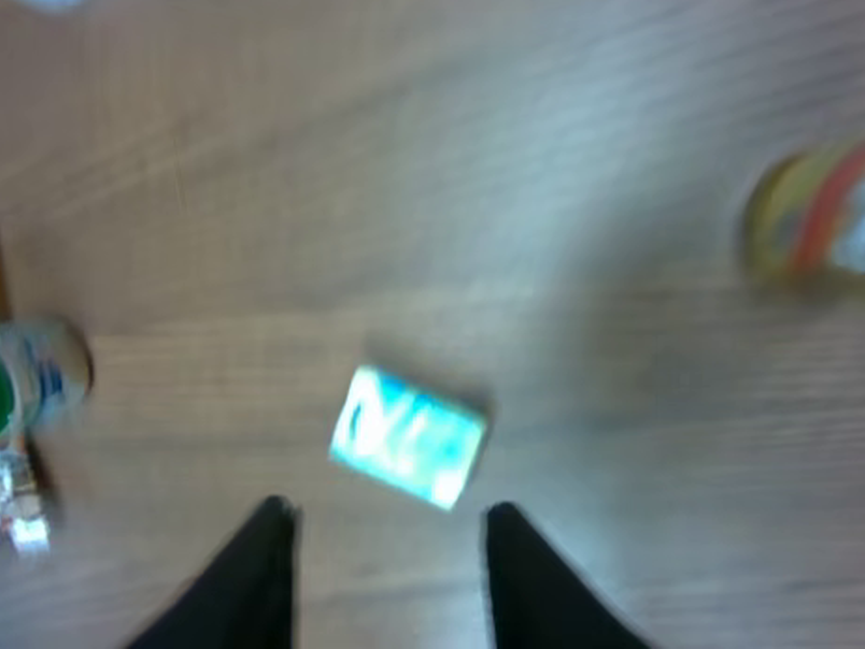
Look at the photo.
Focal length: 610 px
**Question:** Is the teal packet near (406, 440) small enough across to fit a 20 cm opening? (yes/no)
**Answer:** Yes

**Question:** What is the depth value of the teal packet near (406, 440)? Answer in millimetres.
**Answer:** 315 mm

